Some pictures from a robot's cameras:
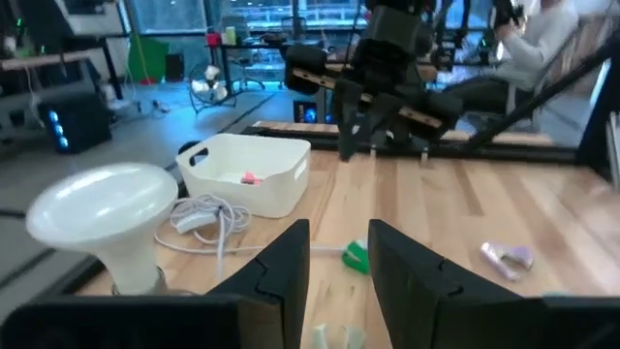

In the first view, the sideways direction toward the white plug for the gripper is left.
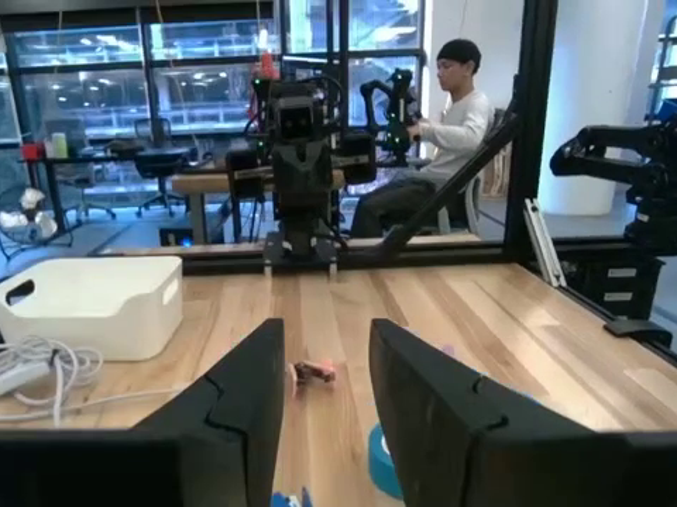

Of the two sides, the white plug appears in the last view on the left.
